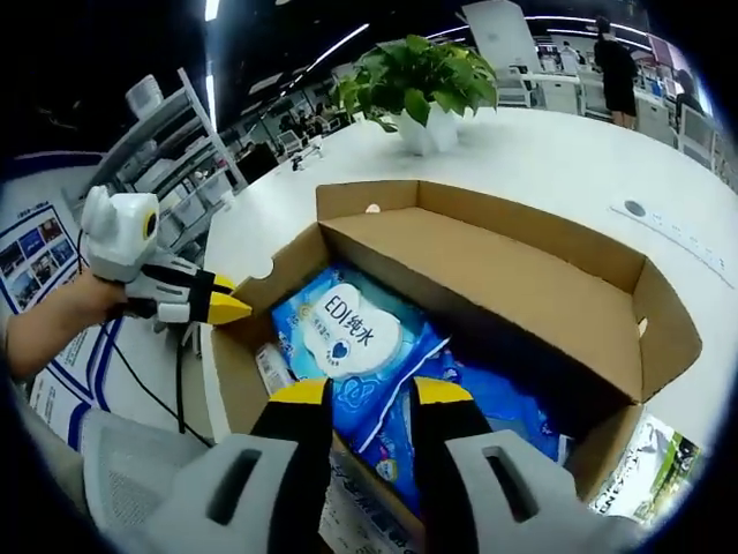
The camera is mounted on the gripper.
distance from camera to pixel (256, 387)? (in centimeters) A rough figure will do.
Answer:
About 18 centimeters from the camera.
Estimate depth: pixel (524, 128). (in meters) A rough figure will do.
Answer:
Looks like 0.47 meters.
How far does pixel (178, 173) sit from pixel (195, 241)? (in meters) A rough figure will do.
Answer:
Around 0.90 meters.
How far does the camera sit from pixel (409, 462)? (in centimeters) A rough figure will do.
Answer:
10 centimeters.
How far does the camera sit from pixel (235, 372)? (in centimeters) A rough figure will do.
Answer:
Depth: 17 centimeters.
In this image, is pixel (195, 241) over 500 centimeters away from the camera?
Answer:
No
